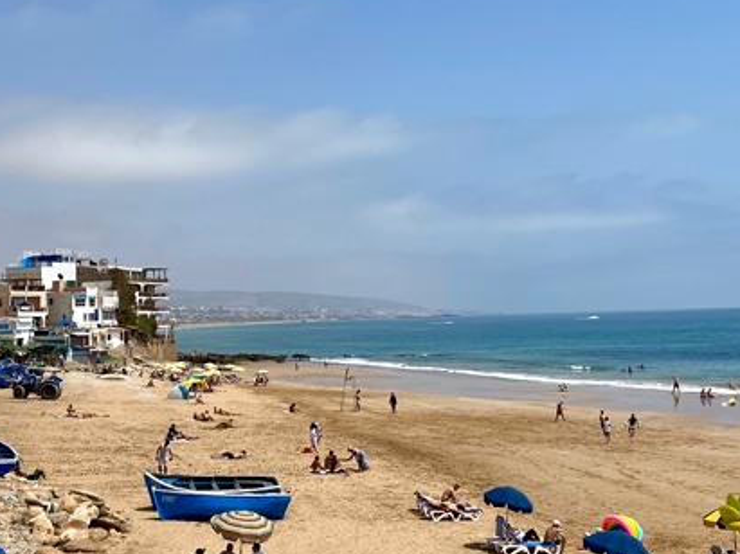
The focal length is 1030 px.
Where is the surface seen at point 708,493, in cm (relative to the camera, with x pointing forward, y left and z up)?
(2955, -954, -615)

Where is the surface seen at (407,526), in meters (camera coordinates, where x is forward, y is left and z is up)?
(23.37, -0.85, -5.69)

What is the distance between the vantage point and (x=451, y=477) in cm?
3196

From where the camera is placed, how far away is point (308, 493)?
27.3 metres

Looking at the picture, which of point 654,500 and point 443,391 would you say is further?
point 443,391

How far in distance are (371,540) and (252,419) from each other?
1001 inches

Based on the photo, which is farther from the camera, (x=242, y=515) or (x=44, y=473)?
(x=44, y=473)

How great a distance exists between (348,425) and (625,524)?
28790 millimetres

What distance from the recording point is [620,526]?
1888 cm

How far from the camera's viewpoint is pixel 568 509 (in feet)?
88.3

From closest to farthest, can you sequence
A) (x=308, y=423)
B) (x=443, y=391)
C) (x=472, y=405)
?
(x=308, y=423), (x=472, y=405), (x=443, y=391)

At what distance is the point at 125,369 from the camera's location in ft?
255

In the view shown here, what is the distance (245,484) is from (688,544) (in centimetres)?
1029

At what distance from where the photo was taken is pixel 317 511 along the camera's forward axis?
81.0ft

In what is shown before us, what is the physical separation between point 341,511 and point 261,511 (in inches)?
98.7

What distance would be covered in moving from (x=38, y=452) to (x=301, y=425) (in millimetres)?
14722

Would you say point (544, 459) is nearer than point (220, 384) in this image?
Yes

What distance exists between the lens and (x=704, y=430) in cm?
4536

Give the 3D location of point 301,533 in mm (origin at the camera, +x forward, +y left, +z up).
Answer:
(22062, 1487, -5559)

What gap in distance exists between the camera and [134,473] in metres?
29.3

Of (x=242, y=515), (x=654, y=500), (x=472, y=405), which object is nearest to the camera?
(x=242, y=515)

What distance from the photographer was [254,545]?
17.1 meters

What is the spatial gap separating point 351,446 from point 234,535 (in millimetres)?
21672
